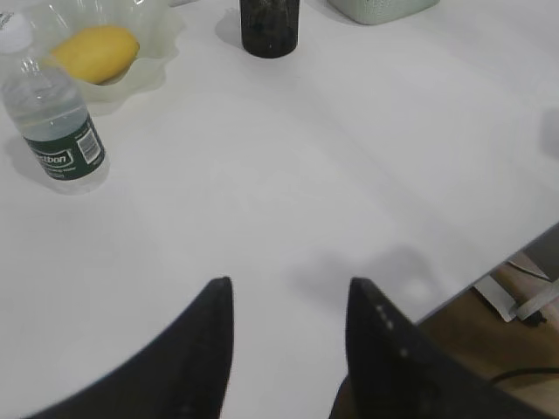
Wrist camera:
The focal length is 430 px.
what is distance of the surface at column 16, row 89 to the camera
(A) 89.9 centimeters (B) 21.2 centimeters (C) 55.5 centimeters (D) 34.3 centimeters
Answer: D
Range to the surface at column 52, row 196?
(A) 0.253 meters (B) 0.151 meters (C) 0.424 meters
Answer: C
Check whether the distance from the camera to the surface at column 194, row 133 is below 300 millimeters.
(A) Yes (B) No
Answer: B
